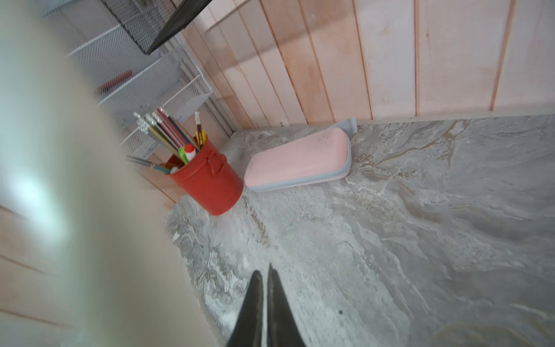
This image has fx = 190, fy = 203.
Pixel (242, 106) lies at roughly 21.0 in from the camera.
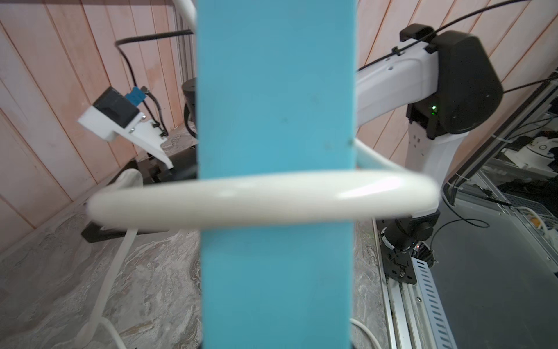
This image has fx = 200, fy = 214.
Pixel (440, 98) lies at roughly 9.5 in from the camera.
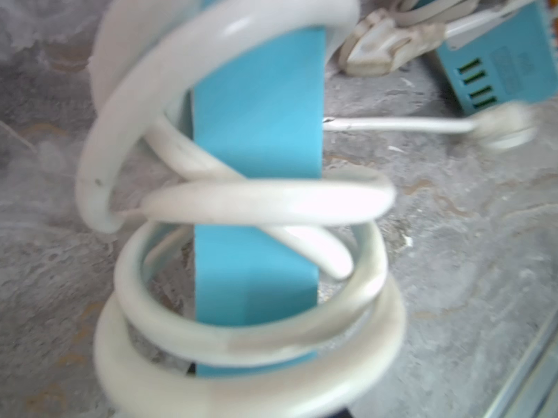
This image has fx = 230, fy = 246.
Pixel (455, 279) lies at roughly 7.8 in from the camera.
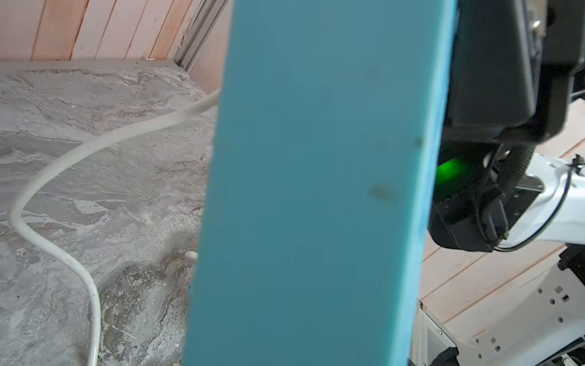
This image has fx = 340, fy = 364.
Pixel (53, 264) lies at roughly 13.6 in from the camera.
